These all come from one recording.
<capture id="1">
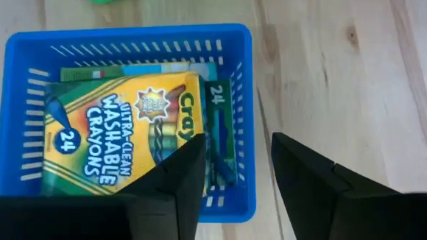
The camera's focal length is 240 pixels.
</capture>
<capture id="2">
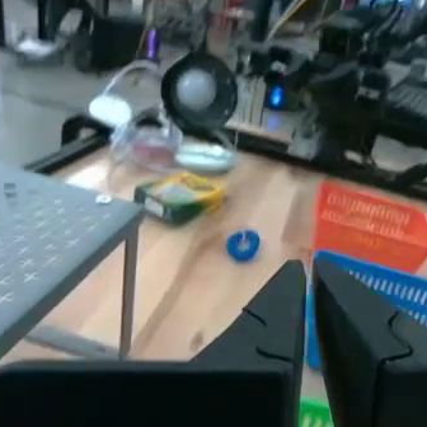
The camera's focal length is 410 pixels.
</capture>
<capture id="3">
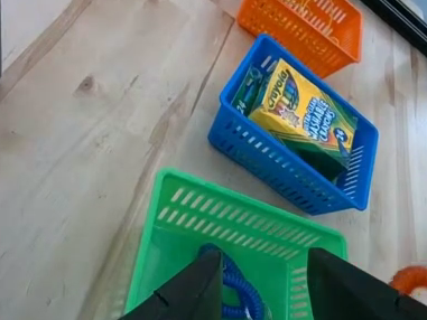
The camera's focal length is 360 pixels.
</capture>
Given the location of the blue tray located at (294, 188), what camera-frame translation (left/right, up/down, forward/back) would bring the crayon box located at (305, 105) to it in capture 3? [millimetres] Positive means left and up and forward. [11, -73, -5]
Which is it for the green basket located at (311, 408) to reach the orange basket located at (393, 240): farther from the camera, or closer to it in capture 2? farther
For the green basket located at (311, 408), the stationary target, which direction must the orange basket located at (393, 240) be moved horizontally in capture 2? left
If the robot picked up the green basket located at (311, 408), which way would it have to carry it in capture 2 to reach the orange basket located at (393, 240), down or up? up
